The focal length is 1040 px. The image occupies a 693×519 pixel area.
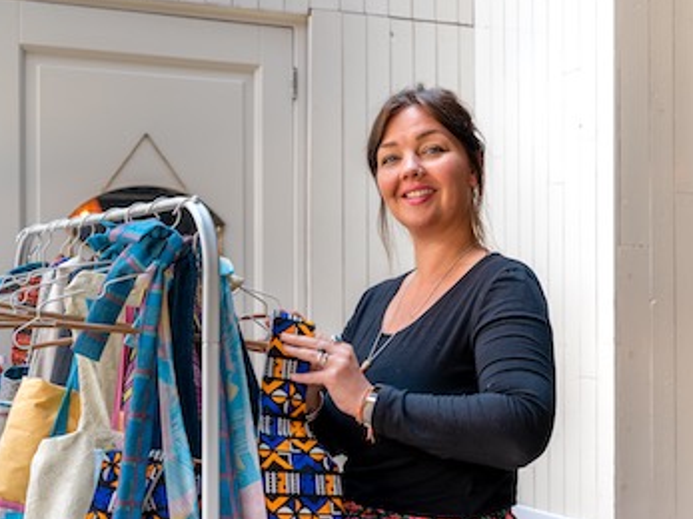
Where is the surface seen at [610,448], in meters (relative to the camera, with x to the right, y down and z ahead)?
(0.59, 0.42, 2.30)

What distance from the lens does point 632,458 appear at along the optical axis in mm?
2311

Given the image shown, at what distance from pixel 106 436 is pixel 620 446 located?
4.32ft

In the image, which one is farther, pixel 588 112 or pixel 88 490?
pixel 588 112

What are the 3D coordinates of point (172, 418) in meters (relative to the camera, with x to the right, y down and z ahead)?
(-0.21, 0.19, 1.23)

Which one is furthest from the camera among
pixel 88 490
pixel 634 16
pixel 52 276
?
pixel 634 16

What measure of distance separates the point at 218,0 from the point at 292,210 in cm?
53

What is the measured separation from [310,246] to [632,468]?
93cm

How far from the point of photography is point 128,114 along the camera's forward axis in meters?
2.47

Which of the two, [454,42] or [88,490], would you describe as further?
[454,42]

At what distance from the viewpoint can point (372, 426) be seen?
131cm

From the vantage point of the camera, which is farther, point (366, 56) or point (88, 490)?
point (366, 56)

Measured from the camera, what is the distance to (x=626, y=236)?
2325 mm

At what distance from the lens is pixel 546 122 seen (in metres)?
2.54

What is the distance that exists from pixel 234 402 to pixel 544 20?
159 centimetres

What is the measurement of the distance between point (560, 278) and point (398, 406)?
4.18ft

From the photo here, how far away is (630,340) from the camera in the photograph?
232cm

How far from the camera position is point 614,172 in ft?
7.61

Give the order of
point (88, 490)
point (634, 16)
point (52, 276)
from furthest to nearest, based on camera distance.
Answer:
point (634, 16) → point (52, 276) → point (88, 490)

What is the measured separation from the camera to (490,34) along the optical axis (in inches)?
107

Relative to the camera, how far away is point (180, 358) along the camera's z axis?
132 centimetres

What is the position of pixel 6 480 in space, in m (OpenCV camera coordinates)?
(-0.47, 0.31, 1.45)

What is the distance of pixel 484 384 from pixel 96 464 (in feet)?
1.66
